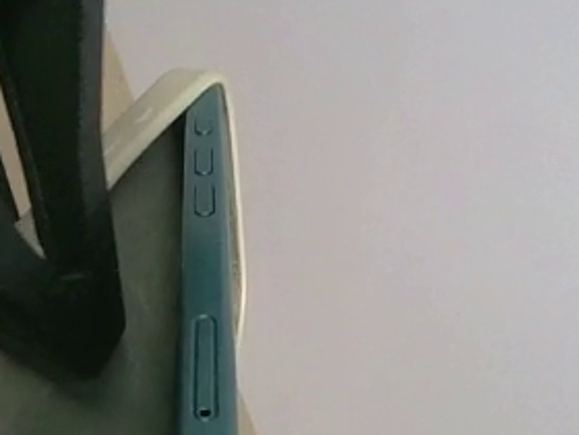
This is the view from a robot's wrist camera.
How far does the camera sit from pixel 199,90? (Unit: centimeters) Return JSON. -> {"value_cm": 15}
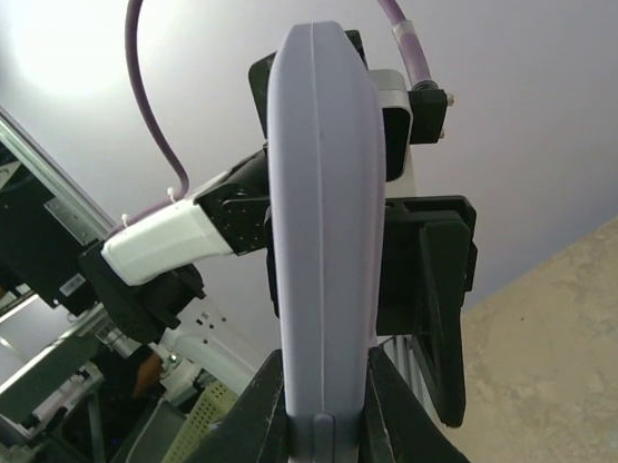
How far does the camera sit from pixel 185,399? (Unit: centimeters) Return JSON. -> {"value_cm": 137}
